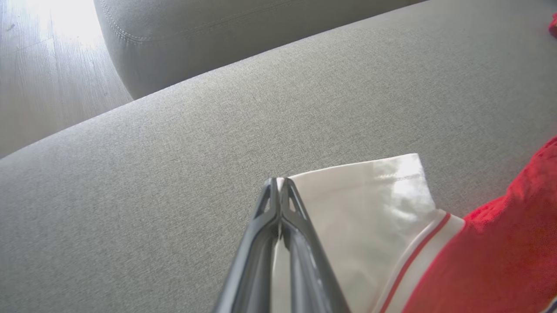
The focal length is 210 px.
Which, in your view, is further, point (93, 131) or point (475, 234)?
point (93, 131)

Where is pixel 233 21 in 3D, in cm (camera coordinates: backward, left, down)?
(-30.5, 6.7, -21.1)

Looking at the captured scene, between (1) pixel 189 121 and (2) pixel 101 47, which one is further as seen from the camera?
(2) pixel 101 47

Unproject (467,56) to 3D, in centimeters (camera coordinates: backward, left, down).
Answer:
(-21.9, -20.3, -11.8)

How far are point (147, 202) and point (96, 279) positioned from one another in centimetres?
6.1

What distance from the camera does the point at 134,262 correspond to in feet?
0.476

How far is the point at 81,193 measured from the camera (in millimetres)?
163

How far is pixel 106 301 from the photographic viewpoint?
0.448 feet

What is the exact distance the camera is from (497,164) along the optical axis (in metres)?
0.174

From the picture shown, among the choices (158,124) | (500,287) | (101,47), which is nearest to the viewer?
(500,287)

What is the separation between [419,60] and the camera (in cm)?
21.5

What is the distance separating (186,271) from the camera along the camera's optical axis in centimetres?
14.3

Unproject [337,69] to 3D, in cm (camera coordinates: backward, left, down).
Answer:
(-20.9, -5.9, -9.5)

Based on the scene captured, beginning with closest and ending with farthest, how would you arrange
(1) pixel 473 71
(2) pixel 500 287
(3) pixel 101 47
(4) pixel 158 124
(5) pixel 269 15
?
1. (2) pixel 500 287
2. (4) pixel 158 124
3. (1) pixel 473 71
4. (5) pixel 269 15
5. (3) pixel 101 47

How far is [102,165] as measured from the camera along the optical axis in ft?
0.566

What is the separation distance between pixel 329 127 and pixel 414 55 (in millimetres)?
134

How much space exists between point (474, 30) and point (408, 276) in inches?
11.65

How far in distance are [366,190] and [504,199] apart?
0.099 m

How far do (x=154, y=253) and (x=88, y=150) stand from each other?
4.53 inches

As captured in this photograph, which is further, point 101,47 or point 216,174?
point 101,47

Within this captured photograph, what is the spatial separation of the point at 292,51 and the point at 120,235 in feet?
0.743

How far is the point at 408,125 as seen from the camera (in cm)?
18.5

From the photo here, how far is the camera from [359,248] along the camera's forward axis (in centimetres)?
14.6
